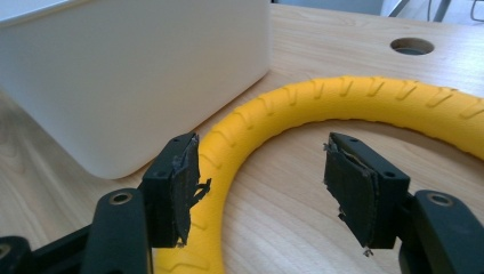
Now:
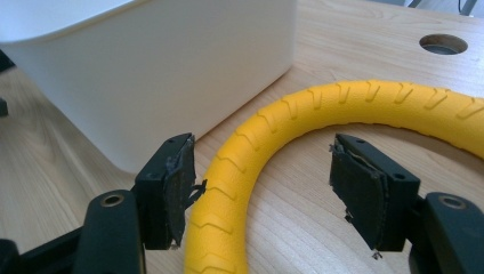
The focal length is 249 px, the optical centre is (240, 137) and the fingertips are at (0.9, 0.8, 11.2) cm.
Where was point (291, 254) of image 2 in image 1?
[271, 251]
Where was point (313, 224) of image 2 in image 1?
[293, 219]
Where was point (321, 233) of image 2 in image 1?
[301, 228]
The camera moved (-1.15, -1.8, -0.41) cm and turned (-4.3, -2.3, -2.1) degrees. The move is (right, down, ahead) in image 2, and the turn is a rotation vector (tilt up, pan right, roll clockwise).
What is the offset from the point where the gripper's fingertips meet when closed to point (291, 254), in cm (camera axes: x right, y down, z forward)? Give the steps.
In image 1: (271, 251)
Lens distortion: small
Without the rotation = (271, 251) rotated by (4.3, 2.3, 2.1) degrees = (276, 231)
Disparity in y = 231 - 254 = -23 px
Pixels from centre = 231 - 137 = 94 px
Depth = (focal length * move down - pixels from centre * move ahead) / disparity = (249 * (-1.8) - 94 * (-0.41)) / (-23) = (-448.2 - (-38.54)) / (-23) = -409.66 / (-23) = 17.8 cm
Right of the camera = (x - centre x) * depth / focal length = (291 - 240) * 17.8 / 249 = 3.6 cm
Down from the camera = (y - centre y) * depth / focal length = (254 - 137) * 17.8 / 249 = 8.4 cm
From the fingertips = (right, down, depth) - fingertips = (3.6, 8.4, 17.8) - (0.9, 0.8, 11.2) = (2.7, 7.6, 6.6) cm
Would the fingertips close on that exact spot? no
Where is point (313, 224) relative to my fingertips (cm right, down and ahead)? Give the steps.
In image 1: (293, 219)
Lens distortion: small
Without the rotation = (293, 219) rotated by (4.3, 2.3, 2.1) degrees = (300, 201)
Disparity in y = 201 - 224 = -23 px
Pixels from centre = 201 - 137 = 64 px
Depth = (focal length * move down - pixels from centre * move ahead) / disparity = (249 * (-1.8) - 64 * (-0.41)) / (-23) = (-448.2 - (-26.24)) / (-23) = -421.96 / (-23) = 18.3 cm
Right of the camera = (x - centre x) * depth / focal length = (313 - 240) * 18.3 / 249 = 5.4 cm
Down from the camera = (y - centre y) * depth / focal length = (224 - 137) * 18.3 / 249 = 6.4 cm
From the fingertips = (right, down, depth) - fingertips = (5.4, 6.4, 18.3) - (0.9, 0.8, 11.2) = (4.5, 5.6, 7.1) cm
Would the fingertips close on that exact spot? no
